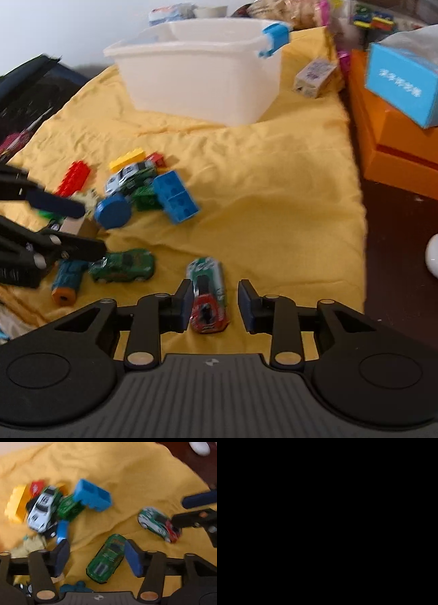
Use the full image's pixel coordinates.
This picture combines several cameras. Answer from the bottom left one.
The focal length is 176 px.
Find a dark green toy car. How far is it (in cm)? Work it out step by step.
Position in the image: (106, 558)
Endpoints: (98, 551), (118, 566)
Size in pixels = sqrt((118 - 98)**2 + (566 - 551)**2) = 25 px
Physical size ~ 2.8 cm
Depth = focal length * physical size / size in pixels = 176 * 2.8 / 25 = 19.7 cm
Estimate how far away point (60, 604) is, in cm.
5.3
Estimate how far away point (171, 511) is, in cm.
24.1
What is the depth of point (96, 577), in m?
0.179
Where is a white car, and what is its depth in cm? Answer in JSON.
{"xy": [43, 510], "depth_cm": 20.5}
